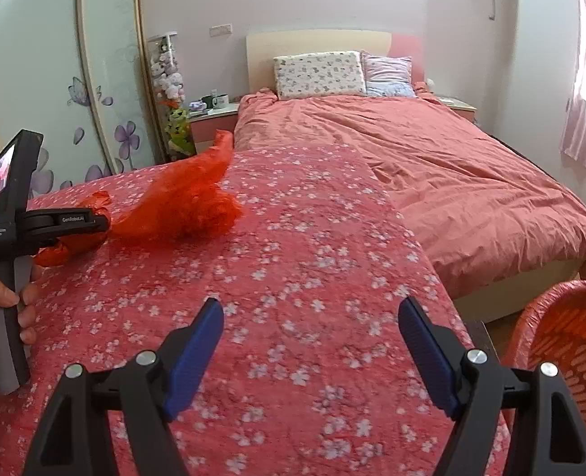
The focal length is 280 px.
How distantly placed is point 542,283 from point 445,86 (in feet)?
7.390

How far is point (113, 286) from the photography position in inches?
8.85

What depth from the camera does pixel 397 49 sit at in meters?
1.844

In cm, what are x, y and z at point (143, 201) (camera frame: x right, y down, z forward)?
(-14.2, -3.4, 23.2)

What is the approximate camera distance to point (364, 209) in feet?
0.944

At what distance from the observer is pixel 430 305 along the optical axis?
0.186 metres

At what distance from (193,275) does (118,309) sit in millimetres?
79

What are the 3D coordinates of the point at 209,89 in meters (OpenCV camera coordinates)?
(-0.745, -1.270, 2.073)

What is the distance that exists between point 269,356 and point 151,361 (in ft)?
0.359

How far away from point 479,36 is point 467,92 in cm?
67.0

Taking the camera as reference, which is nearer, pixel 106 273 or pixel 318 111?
pixel 106 273

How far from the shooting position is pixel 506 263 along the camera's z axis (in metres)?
0.550

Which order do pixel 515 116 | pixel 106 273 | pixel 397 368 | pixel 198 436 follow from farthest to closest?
pixel 515 116 → pixel 106 273 → pixel 397 368 → pixel 198 436

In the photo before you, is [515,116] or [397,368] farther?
[515,116]

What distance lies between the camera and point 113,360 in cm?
16.5

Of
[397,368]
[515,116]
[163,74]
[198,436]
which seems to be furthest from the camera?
[515,116]

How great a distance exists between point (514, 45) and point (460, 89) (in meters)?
0.919

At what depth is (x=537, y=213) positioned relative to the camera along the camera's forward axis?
624mm

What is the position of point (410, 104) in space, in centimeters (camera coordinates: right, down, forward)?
(81.9, -95.3, 167.5)

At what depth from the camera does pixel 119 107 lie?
5.050ft

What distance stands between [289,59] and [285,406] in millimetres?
2204

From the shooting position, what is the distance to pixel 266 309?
19.9 cm

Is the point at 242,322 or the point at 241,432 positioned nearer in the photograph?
the point at 241,432
